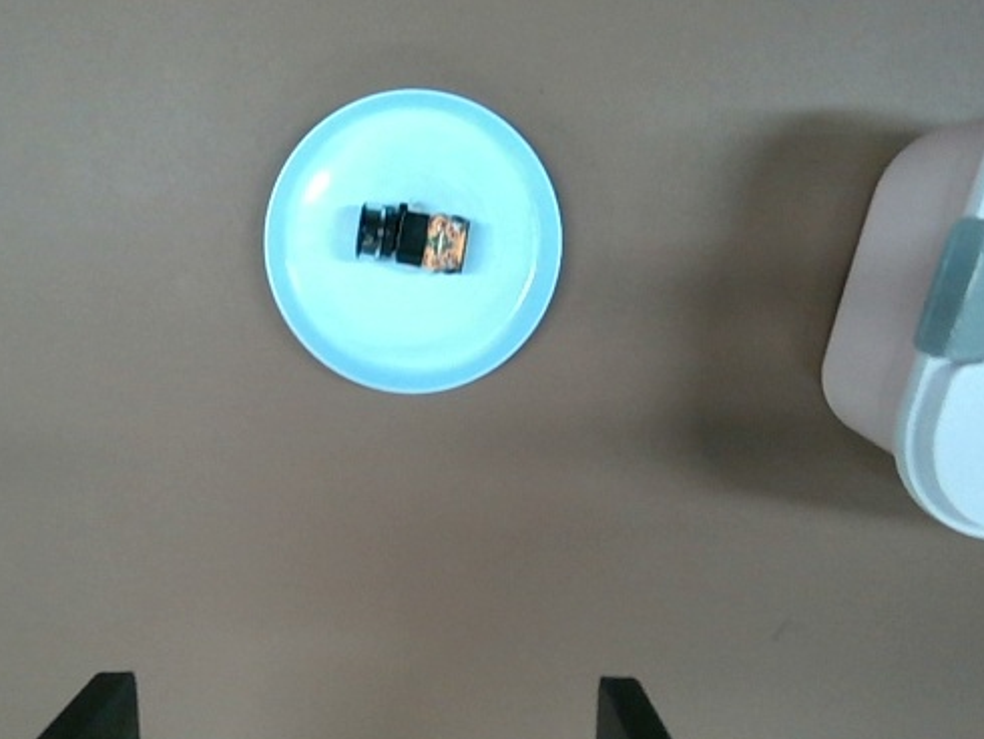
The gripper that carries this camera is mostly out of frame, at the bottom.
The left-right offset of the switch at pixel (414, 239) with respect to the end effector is 0.9 cm right.
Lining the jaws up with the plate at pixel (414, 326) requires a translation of 0.9 cm right and 9.5 cm up.
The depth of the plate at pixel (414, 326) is 51.3 cm.
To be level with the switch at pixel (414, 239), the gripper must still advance 32.4 cm.
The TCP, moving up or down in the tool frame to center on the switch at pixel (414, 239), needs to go 14.6 cm up.
